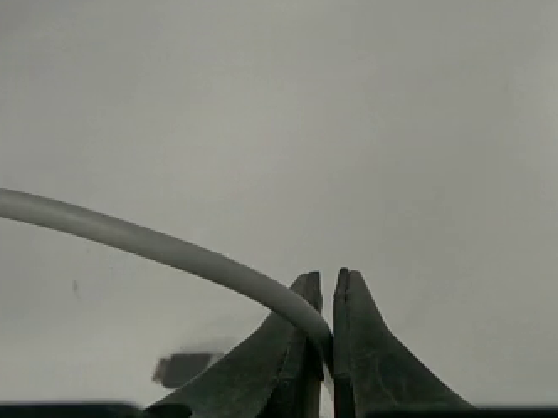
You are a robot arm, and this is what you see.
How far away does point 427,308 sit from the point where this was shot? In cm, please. 26.6 cm.
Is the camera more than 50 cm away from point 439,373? No.
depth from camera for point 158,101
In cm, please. 36.1 cm.
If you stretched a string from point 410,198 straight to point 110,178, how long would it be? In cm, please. 17.6 cm.
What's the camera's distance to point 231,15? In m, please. 0.342 m.
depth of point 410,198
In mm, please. 276 mm.
